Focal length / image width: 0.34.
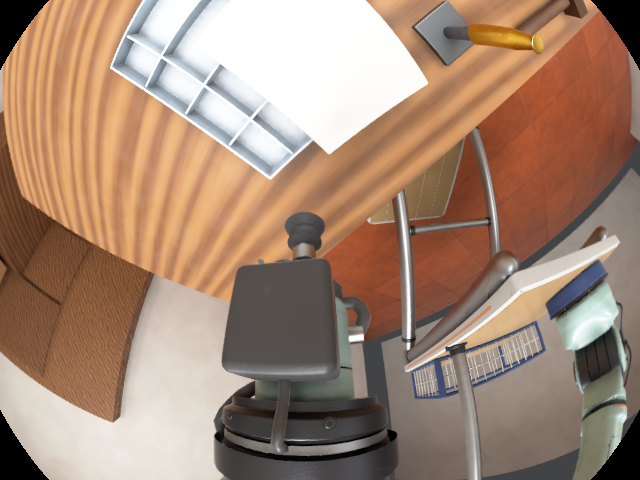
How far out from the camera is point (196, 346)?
174.7cm

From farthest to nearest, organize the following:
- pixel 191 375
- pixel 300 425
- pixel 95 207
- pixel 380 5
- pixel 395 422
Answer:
1. pixel 395 422
2. pixel 191 375
3. pixel 95 207
4. pixel 380 5
5. pixel 300 425

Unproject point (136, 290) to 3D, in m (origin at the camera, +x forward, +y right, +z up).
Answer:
(1.362, -1.562, -0.430)

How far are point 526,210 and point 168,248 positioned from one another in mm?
2444

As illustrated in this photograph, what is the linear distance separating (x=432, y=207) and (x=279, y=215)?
1.117 metres

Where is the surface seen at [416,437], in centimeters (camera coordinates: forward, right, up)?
(237.5, 164.9, -337.4)

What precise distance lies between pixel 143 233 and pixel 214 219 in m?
0.189

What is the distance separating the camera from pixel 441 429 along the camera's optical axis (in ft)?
7.075

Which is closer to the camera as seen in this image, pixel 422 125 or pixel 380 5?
pixel 380 5

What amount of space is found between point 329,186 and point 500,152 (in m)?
1.426

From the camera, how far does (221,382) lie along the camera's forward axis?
1.683 meters

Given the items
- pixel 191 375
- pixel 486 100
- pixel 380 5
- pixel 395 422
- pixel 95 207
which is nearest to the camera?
pixel 380 5

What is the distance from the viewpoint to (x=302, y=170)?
0.276m

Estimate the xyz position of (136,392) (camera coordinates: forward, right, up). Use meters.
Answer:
(1.084, -1.610, -1.338)

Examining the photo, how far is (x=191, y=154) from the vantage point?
0.241 meters

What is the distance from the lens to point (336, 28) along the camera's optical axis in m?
0.119

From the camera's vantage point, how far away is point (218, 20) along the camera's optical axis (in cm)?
10.2

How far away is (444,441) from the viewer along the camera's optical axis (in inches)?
77.98

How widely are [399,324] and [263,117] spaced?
141.26 inches

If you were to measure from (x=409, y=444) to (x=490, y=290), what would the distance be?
429.6cm

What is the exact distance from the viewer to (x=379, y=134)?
238mm

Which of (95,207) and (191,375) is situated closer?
(95,207)

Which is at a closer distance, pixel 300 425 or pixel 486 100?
pixel 300 425
